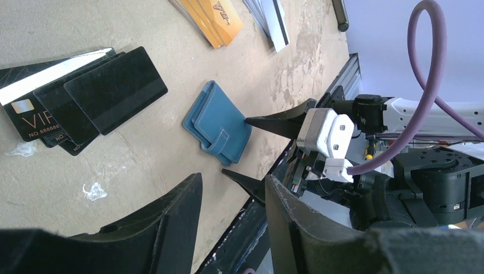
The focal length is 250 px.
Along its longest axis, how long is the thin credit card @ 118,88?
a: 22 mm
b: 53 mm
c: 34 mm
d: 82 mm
d
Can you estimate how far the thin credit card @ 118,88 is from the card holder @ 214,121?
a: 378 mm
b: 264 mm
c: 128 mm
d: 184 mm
c
